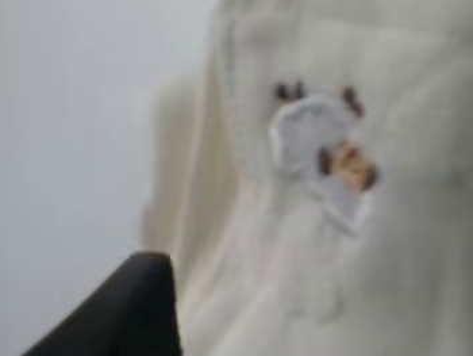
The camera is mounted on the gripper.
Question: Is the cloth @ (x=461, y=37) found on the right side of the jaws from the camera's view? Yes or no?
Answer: yes

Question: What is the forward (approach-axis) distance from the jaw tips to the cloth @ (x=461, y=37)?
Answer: approx. 1.8 inches

